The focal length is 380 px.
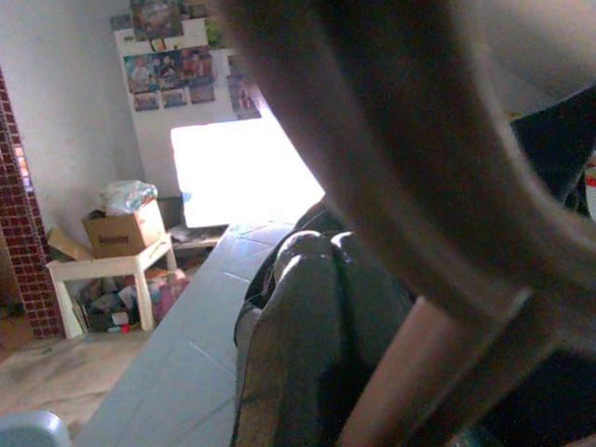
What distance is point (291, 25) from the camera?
56mm

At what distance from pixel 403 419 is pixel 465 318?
0.076 ft

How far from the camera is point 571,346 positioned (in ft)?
0.20

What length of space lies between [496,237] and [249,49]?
49 mm

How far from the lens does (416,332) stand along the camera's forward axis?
0.217 feet

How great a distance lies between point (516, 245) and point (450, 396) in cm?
2.9

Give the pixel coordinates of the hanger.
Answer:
[418,186]

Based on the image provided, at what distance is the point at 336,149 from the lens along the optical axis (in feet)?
0.20

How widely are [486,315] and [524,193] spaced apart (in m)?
0.02

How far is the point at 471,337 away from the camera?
2.45 inches

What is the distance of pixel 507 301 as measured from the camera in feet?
0.20

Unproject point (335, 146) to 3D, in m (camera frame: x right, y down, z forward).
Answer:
(0.005, -0.012, 0.060)

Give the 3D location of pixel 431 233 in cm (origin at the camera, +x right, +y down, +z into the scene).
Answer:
(2.1, 0.2, 6.2)

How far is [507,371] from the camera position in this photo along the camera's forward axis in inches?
2.50

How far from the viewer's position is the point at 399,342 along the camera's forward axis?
0.227ft
